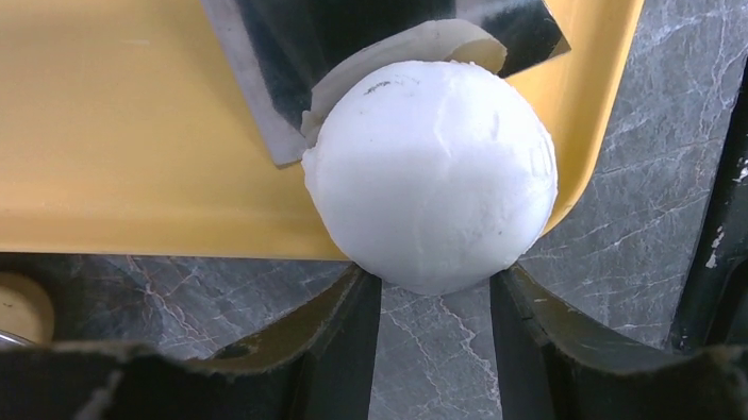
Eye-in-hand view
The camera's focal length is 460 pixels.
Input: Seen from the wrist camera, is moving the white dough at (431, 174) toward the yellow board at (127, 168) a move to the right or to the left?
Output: left
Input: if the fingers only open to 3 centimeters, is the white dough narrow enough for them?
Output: no
